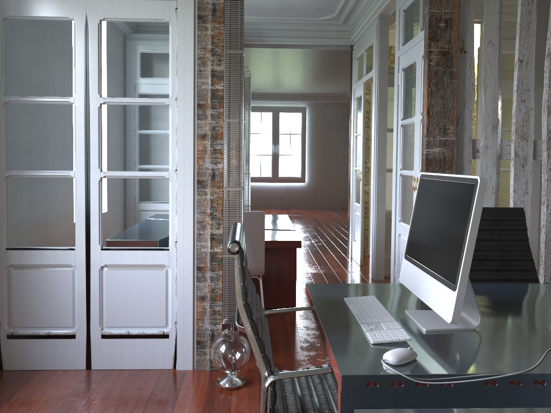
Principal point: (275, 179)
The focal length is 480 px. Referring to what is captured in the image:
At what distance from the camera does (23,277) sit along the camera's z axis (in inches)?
111

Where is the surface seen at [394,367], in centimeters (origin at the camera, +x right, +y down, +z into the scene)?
(30, 48, 121)

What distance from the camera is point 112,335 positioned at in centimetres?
283

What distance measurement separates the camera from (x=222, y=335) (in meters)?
2.65

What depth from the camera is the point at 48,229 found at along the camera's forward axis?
281 cm

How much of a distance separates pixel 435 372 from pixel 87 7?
261cm

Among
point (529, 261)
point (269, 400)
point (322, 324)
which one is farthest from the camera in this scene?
point (529, 261)

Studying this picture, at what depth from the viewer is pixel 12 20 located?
275 centimetres

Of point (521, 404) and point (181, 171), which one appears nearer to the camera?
point (521, 404)

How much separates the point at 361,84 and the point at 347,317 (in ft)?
14.7

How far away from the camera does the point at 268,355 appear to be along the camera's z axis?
1.37m

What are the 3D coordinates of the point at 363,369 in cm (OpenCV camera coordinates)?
(22, 48, 120)

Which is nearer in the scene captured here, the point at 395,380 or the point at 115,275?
the point at 395,380

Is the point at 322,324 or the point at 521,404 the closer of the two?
the point at 521,404

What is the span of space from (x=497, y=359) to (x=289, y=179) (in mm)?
11149

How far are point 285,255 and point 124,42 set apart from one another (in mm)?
2126

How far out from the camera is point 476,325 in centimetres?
149

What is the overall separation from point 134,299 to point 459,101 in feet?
7.36

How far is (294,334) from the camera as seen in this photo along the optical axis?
3.45m

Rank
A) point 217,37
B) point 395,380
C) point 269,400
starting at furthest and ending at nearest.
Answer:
1. point 217,37
2. point 269,400
3. point 395,380

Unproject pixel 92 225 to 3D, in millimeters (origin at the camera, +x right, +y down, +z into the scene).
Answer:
(-1074, 269, 2801)

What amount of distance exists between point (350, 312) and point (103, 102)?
6.30ft

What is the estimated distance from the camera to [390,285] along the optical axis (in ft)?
6.61
